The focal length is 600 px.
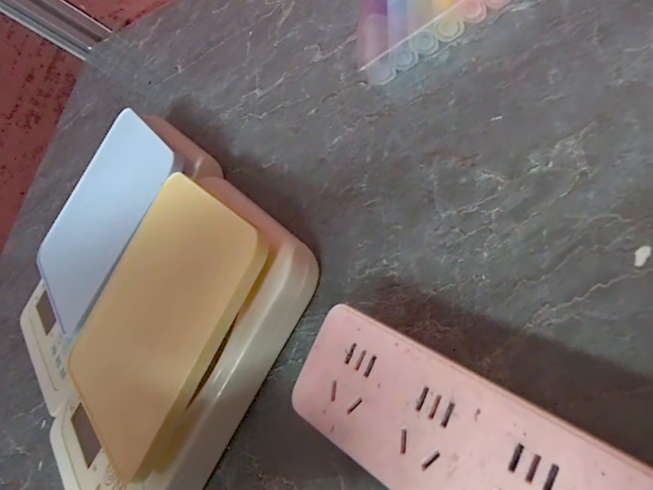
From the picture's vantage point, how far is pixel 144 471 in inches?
12.10

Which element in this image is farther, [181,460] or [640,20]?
[181,460]

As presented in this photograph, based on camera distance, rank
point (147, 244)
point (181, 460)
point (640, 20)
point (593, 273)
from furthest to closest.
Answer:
1. point (147, 244)
2. point (181, 460)
3. point (640, 20)
4. point (593, 273)

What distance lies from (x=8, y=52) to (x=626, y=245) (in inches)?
29.27

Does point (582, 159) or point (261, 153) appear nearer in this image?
point (582, 159)

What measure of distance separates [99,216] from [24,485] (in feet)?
0.57

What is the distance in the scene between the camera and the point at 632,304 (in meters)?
0.19

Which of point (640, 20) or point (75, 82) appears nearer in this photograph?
point (640, 20)

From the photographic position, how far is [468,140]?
0.27 m

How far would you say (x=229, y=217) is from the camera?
0.33m

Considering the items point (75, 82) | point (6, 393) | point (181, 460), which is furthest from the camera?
point (75, 82)

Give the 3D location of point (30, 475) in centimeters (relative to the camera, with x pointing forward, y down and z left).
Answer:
(46.6, 14.2, 18.5)

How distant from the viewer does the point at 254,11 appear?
1.617ft

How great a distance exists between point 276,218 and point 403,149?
9.5 cm

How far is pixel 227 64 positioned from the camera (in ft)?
1.61

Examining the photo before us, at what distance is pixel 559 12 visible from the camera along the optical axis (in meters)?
0.26

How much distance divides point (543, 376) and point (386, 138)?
0.16 meters

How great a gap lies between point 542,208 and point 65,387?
0.33 m

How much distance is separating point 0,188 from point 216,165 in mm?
416

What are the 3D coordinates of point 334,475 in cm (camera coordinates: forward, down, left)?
(26.1, 9.0, -0.6)

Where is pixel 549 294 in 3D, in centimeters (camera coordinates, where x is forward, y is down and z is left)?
(21.2, 1.7, -8.3)

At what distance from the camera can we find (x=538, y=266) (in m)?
0.22

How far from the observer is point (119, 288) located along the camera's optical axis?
0.39 metres
